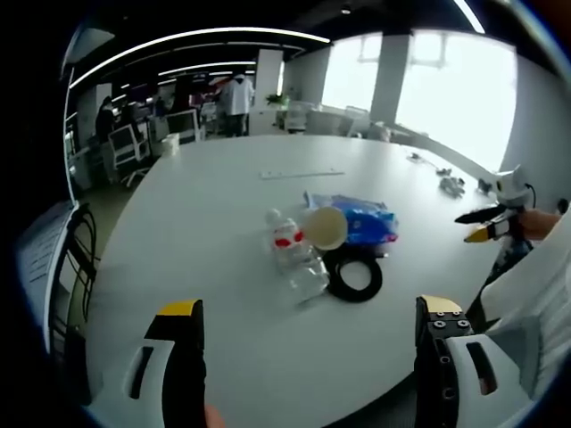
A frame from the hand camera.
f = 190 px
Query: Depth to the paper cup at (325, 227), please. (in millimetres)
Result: approx. 295 mm
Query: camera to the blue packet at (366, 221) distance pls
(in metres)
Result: approx. 0.371 m
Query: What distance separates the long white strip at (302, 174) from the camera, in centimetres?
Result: approx. 60.8 cm
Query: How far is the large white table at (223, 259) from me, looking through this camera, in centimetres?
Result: approx. 30.0 cm
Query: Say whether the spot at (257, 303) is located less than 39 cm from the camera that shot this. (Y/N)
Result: Y
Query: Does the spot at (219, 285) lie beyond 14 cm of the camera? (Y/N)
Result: Y
